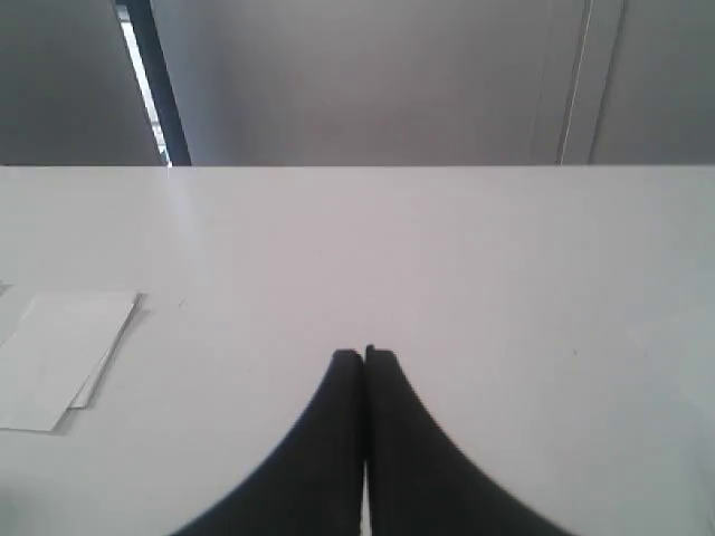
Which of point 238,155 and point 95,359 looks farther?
point 238,155

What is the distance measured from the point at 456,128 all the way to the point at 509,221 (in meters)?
0.40

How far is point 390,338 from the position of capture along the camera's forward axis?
49.0 cm

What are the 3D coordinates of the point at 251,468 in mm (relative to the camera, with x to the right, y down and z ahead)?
(-73, 159, 390)

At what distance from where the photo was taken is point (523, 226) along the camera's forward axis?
2.093 feet

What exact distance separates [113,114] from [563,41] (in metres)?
0.79

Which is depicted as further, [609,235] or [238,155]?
[238,155]

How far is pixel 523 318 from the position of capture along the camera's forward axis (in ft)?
1.65

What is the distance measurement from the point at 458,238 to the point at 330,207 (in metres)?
0.17

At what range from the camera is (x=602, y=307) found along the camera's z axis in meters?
0.51

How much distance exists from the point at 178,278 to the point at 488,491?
55.7cm

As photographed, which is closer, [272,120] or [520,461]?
[520,461]

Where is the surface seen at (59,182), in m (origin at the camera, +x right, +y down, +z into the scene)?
(-0.424, -0.087, 0.795)

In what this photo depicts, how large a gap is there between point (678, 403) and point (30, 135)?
1092mm

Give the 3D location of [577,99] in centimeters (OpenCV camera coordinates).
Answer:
(38.0, -24.6, 95.1)

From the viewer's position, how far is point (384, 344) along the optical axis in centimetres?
48.4

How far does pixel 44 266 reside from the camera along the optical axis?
2.014 feet

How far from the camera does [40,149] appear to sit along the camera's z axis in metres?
1.04

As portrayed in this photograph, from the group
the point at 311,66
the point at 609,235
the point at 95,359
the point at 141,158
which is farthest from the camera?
the point at 141,158

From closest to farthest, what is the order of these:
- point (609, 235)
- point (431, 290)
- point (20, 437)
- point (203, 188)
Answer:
point (20, 437) → point (431, 290) → point (609, 235) → point (203, 188)

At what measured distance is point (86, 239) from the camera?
0.66 m

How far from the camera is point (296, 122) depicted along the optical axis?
3.354ft

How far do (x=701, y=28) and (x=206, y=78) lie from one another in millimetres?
820
